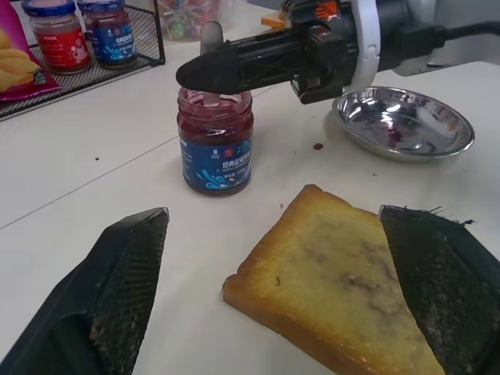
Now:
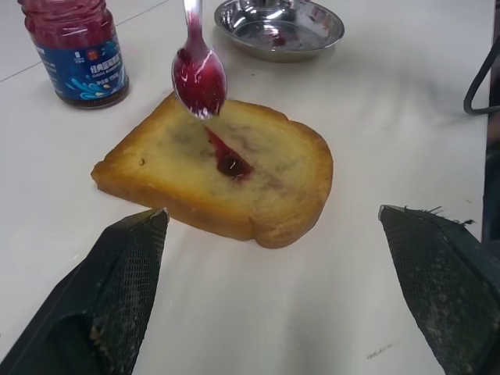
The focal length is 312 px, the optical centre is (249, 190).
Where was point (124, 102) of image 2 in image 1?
[243, 192]
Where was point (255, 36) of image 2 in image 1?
[369, 128]
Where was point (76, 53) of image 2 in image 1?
[215, 150]
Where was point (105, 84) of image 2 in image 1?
[231, 178]
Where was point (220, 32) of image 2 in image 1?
[336, 123]
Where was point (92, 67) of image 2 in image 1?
[224, 163]
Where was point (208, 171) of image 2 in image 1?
[352, 305]
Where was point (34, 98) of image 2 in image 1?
[159, 179]
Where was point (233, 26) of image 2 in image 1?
[349, 116]
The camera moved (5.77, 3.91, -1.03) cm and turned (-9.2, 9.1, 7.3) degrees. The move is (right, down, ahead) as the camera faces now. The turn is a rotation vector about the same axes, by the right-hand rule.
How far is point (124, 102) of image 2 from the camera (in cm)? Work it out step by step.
Match in image 1: (243, 192)
Lens distortion: small
With the camera's turn undone = (243, 192) rotated by (9.2, -9.1, -7.3) degrees = (190, 145)
Parallax in x = 190 - 124 = 66 px
Pixels from centre = 190 - 249 = -59 px
Depth = (focal length · move right - pixels from centre · move ahead) / parallax = (312 · 5.77 - (-59) · (-1.03)) / 66 = (1800.24 - 60.77) / 66 = 1739.47 / 66 = 26.4 cm
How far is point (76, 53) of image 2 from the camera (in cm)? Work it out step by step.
Match in image 1: (215, 150)
Lens distortion: small
With the camera's turn undone = (215, 150) rotated by (9.2, -9.1, -7.3) degrees = (153, 104)
Parallax in x = 153 - 76 = 77 px
Pixels from centre = 153 - 249 = -96 px
Depth = (focal length · move right - pixels from centre · move ahead) / parallax = (312 · 5.77 - (-96) · (-1.03)) / 77 = (1800.24 - 98.88) / 77 = 1701.36 / 77 = 22.1 cm
